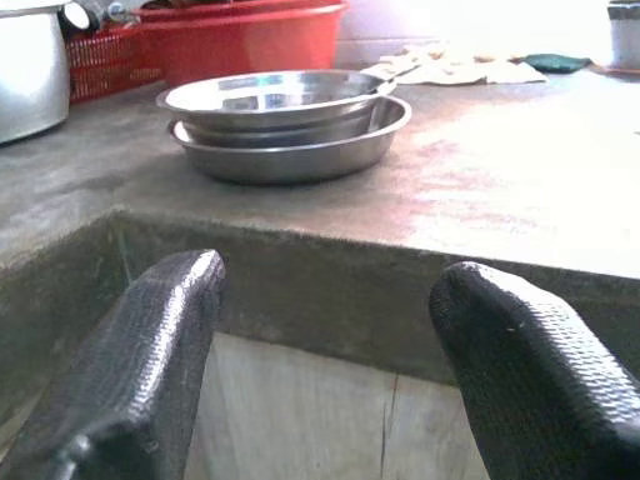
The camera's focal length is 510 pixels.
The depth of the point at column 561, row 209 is 27.0 cm.
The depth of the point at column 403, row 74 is 65.7 cm.
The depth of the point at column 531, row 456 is 6.8 cm.
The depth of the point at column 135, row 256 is 31.4 cm.
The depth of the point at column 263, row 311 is 29.5 cm.
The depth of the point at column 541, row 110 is 46.2 cm.
